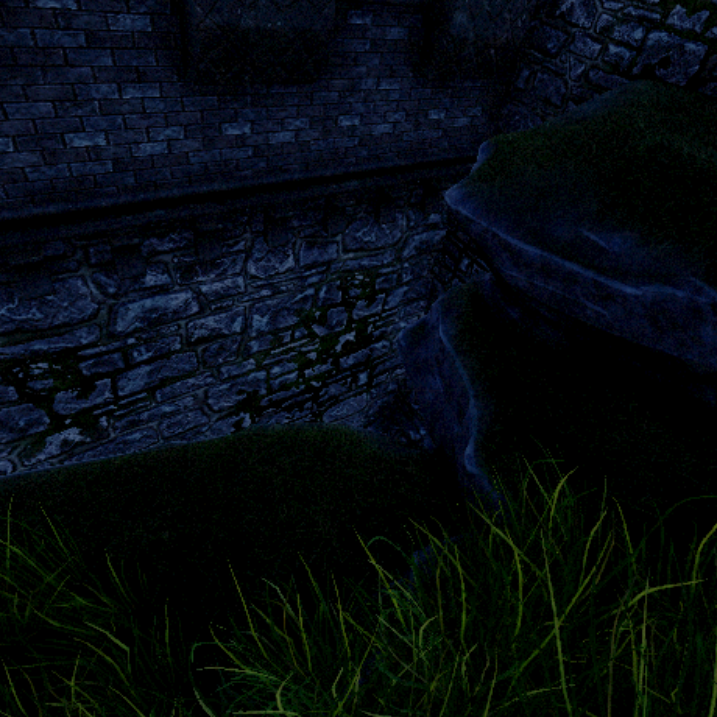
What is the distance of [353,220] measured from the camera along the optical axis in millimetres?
8235

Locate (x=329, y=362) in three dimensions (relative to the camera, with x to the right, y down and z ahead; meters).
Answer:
(-0.56, 0.01, 10.66)

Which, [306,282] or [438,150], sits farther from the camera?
[306,282]

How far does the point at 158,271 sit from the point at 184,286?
47 cm

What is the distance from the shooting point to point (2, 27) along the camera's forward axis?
4.13m

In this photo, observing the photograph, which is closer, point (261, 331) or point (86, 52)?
point (86, 52)

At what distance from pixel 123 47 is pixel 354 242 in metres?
4.60

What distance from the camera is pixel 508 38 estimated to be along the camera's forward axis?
6.03 m

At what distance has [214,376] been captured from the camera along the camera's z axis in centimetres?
909

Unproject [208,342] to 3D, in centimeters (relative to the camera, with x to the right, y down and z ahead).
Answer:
(-240, -33, 845)

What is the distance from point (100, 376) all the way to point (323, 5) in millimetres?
5912

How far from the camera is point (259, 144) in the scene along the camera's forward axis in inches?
233

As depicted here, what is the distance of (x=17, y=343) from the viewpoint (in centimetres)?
677

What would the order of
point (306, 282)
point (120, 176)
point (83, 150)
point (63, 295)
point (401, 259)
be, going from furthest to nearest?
point (401, 259) > point (306, 282) > point (63, 295) > point (120, 176) > point (83, 150)

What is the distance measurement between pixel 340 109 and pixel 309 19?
1.47 m

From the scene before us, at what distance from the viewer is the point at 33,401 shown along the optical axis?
24.6ft

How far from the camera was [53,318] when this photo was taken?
6773mm

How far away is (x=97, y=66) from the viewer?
4618mm

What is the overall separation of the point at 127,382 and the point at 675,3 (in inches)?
353

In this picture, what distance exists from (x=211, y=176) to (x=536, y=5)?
17.0 feet

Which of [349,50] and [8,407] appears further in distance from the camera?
[8,407]

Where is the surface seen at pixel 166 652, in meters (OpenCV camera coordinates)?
(-0.90, 1.38, 2.65)

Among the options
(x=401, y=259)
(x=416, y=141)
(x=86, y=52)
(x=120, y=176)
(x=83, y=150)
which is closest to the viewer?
(x=86, y=52)
